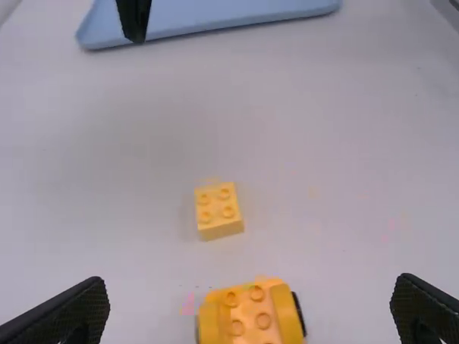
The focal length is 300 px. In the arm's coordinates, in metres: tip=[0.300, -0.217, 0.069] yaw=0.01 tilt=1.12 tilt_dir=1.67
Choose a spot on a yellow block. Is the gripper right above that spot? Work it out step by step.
Yellow block: pixel (217, 211)
Spot straight below the gripper: (278, 337)
Error right in the image ≈ -0.040 m
Error up in the image ≈ 0.086 m
Image right, in the arm's axes = (cos(yaw), sin(yaw)) = (cos(0.01), sin(0.01)) = (1.000, 0.010)
Image up, in the arm's axes = (-sin(yaw), cos(yaw)) = (-0.010, 1.000)
Move = error right * image right + error up * image up = -0.040 * (1.000, 0.010) + 0.086 * (-0.010, 1.000) = (-0.041, 0.086) m
New position = tip + move = (0.300, -0.217) + (-0.041, 0.086) = (0.259, -0.131) m
Length of the move = sqrt((-0.041)^2 + 0.086^2) = 0.095 m
Lined up (within 0.02 m)? 0.095 >= 0.02, so no
